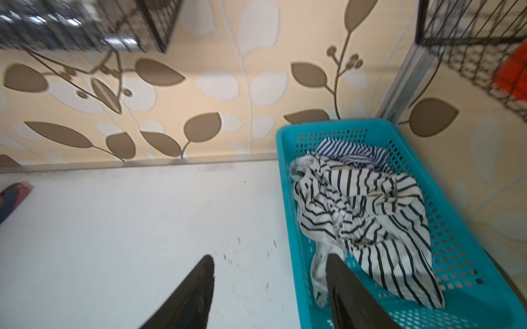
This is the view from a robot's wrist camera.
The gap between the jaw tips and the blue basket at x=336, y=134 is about 38.7 cm.
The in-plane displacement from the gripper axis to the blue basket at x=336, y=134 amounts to 16.0 cm right and 5.1 cm down.
